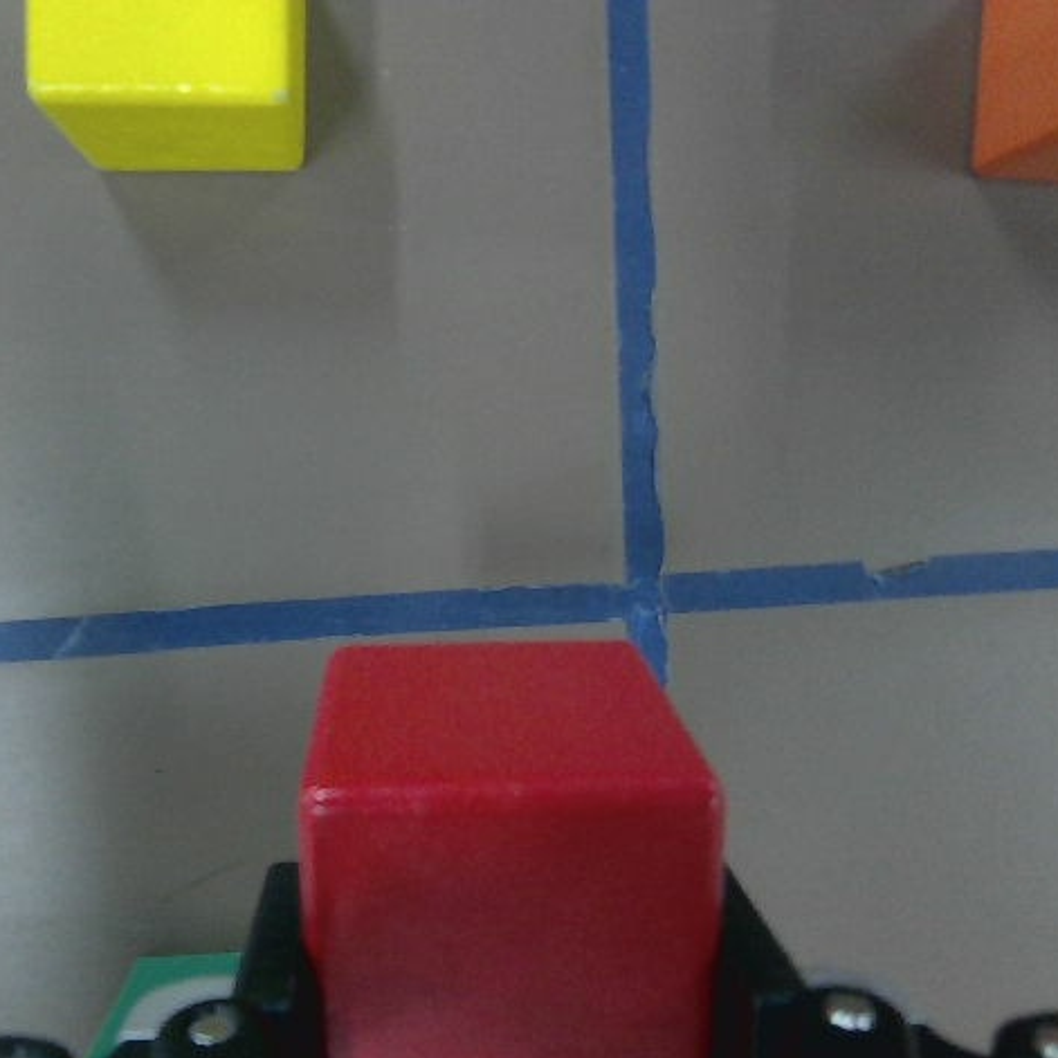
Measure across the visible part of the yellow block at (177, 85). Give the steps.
Real size ≈ 5.2 cm
Endpoints: (28, 85), (304, 85)
Apparent size = 304 − 28 = 276 px
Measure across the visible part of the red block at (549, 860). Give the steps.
Real size ≈ 5.0 cm
Endpoints: (304, 860), (719, 860)
Apparent size = 719 − 304 = 415 px
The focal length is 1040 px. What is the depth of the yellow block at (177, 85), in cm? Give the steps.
Distance = focal length × real size / apparent size = 1040 × 5.2 / 276 = 19.6 cm
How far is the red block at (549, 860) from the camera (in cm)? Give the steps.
Distance = focal length × real size / apparent size = 1040 × 5.0 / 415 = 12.5 cm
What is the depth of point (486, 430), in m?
0.251
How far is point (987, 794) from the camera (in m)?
0.262
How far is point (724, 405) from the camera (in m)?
0.252
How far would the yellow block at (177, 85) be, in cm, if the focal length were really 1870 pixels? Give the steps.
Distance = focal length × real size / apparent size = 1870 × 5.2 / 276 = 35.2 cm
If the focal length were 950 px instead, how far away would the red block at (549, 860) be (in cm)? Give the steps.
Distance = focal length × real size / apparent size = 950 × 5.0 / 415 = 11.4 cm
